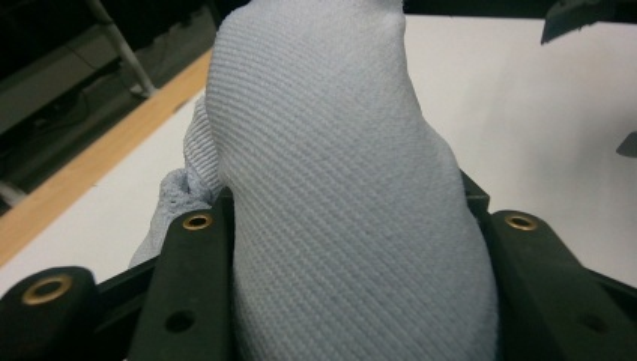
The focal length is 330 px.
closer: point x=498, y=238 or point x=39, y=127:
point x=498, y=238
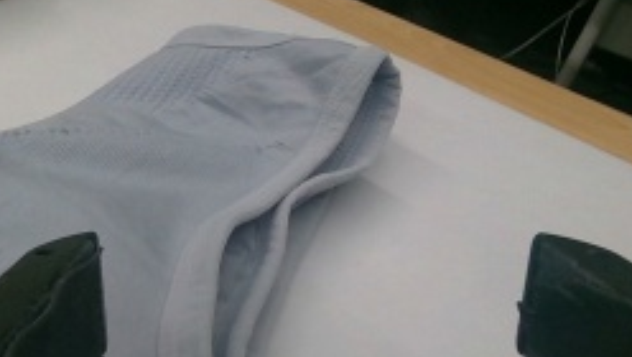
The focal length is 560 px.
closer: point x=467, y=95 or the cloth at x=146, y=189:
the cloth at x=146, y=189
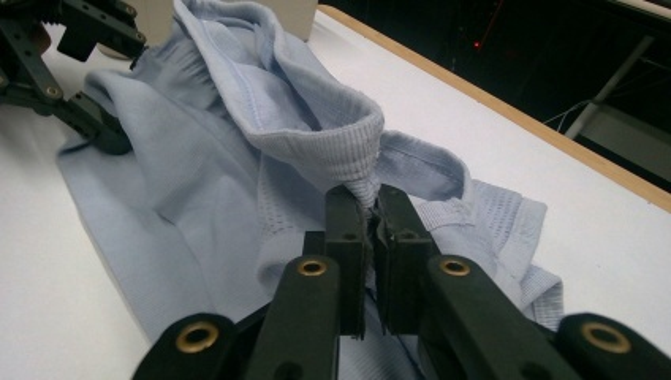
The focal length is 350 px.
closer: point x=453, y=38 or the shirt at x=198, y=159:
the shirt at x=198, y=159
